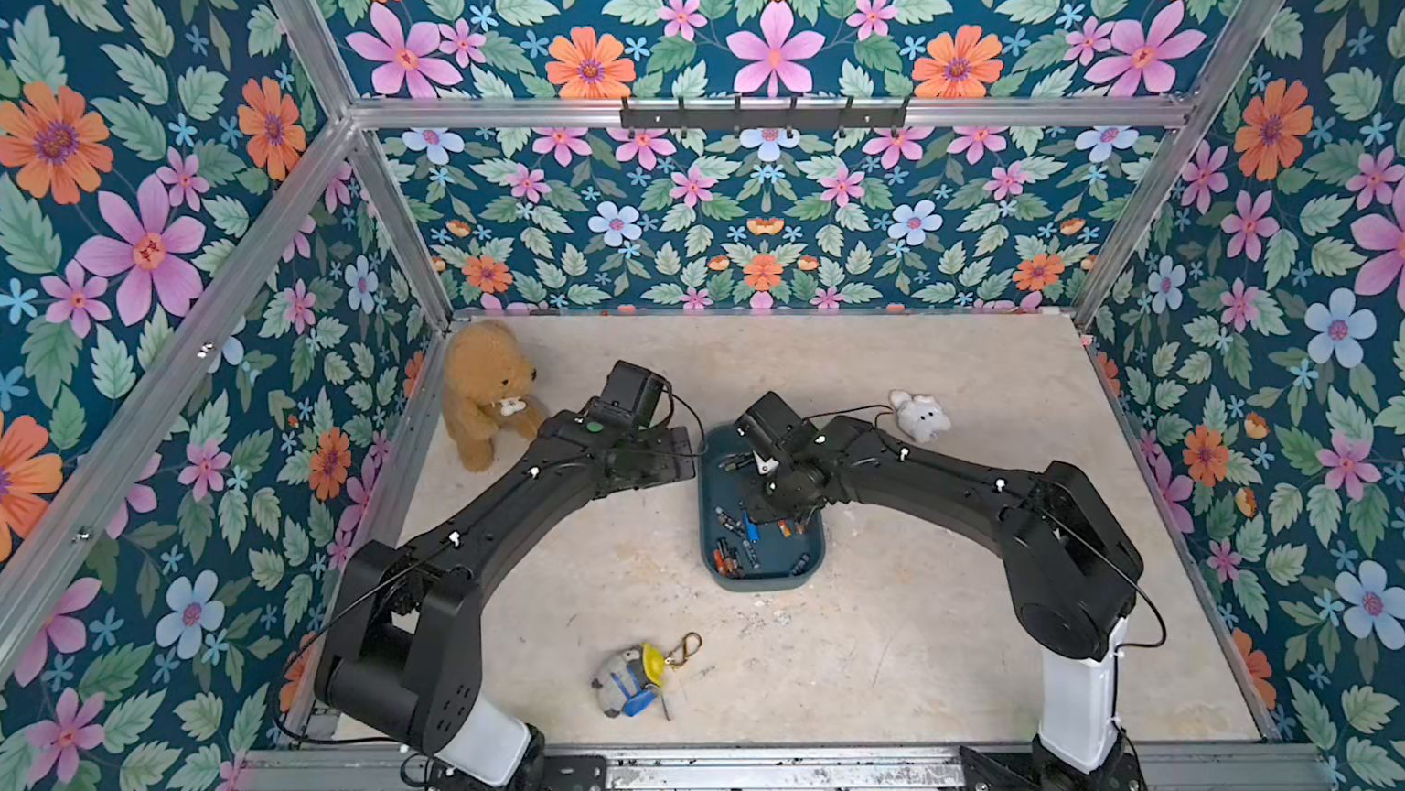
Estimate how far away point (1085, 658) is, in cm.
51.0
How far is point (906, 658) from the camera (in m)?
0.85
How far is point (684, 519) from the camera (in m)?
0.97
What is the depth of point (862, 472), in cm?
63.3
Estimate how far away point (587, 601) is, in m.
0.90
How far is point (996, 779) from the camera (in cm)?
74.5
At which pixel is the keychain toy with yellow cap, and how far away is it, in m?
(628, 680), 0.791 m
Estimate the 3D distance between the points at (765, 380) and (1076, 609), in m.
0.69
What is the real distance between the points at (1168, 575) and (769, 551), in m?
0.54
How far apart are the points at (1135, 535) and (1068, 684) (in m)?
0.48
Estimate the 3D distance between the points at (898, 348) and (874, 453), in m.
0.59
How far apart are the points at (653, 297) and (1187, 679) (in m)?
0.97
